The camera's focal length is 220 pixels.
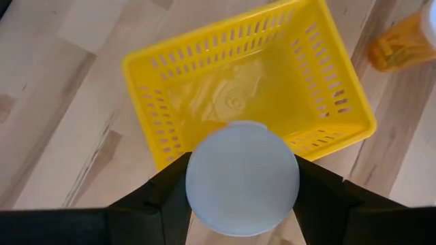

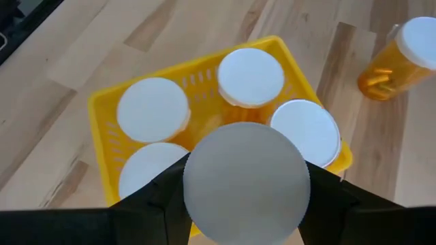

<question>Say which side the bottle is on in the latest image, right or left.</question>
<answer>right</answer>
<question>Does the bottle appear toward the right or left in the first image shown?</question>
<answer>right</answer>
